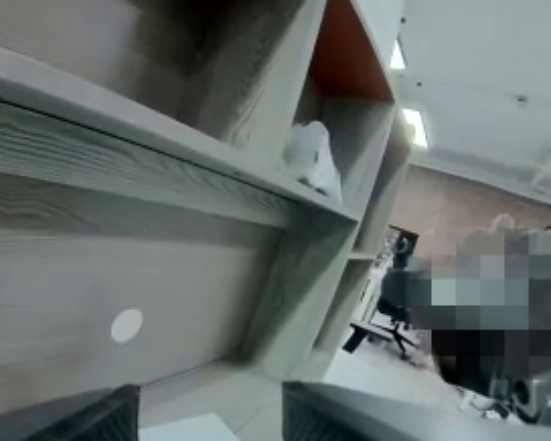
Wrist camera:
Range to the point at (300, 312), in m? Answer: About 0.558 metres.
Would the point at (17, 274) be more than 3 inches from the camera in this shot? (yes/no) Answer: Yes.
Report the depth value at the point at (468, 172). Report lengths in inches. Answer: About 183.3 inches.
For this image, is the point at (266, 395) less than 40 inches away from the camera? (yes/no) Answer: Yes.
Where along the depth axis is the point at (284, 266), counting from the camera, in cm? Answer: About 58.5 centimetres.
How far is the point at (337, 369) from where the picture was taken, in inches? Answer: About 27.6 inches.
